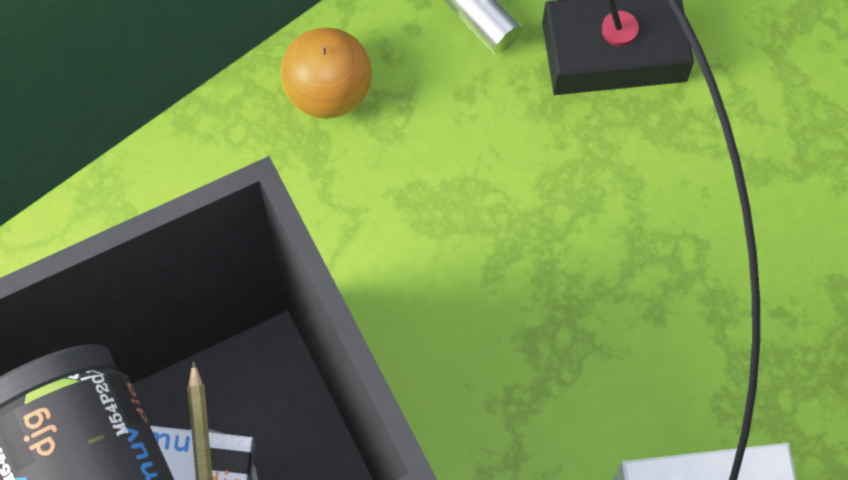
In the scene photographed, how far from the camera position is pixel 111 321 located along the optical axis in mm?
948

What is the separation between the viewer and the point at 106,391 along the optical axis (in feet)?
2.767

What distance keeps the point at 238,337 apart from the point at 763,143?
0.382m

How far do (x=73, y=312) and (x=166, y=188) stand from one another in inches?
8.46

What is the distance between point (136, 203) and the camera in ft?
3.630

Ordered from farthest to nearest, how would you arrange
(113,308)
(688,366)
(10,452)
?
1. (688,366)
2. (113,308)
3. (10,452)

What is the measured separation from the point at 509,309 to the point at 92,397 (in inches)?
13.19

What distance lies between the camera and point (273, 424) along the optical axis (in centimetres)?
104.9

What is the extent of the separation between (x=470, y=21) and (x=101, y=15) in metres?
0.397

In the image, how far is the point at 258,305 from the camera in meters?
1.042

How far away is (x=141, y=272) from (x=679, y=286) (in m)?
0.374

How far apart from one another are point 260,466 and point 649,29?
395 millimetres

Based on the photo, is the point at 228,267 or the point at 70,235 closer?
the point at 228,267

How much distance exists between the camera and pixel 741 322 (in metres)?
1.079

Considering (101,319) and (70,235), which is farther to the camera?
(70,235)

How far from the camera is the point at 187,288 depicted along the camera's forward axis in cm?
95.9

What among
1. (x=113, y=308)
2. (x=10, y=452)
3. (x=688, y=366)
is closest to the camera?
(x=10, y=452)

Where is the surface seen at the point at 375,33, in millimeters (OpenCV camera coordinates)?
(-34, -146, 1155)

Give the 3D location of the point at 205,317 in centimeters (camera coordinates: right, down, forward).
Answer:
(-13.6, 4.8, 101.5)

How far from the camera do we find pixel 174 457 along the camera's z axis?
2.969 ft

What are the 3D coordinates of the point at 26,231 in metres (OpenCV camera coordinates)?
(-0.267, -0.006, 1.098)

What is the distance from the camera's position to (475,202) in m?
1.109
